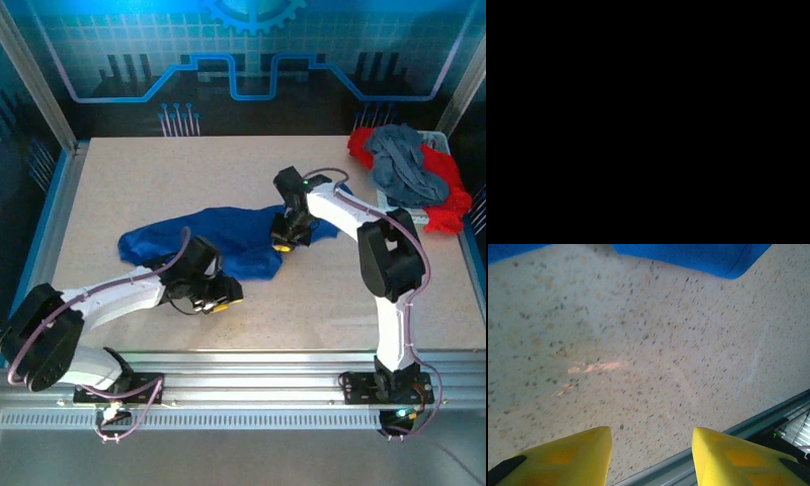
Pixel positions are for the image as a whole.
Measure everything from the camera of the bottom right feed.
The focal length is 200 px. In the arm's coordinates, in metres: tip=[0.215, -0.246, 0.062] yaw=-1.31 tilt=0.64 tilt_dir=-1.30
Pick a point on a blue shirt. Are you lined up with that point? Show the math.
Blue shirt: at (699, 256)
Where the gripper would land if lowered straight down: (606, 389)
Gap right in the image ≈ 0.068 m
Gap up in the image ≈ 0.078 m
Image right, in the arm's axes = (cos(yaw), sin(yaw)) = (cos(-1.31), sin(-1.31)) = (0.258, -0.966)
Image up, in the arm's axes = (-sin(yaw), cos(yaw)) = (0.966, 0.258)
Move = gap right × image right + gap up × image up = 0.068 × (0.258, -0.966) + 0.078 × (0.966, 0.258) = (0.093, -0.046) m
Target = tip + move = (0.215, -0.246) + (0.093, -0.046) = (0.308, -0.292) m
Length of the move = √(0.093² + (-0.046)²) = 0.104 m
Lined up (within 0.02 m)? 0.104 ≥ 0.02, so no
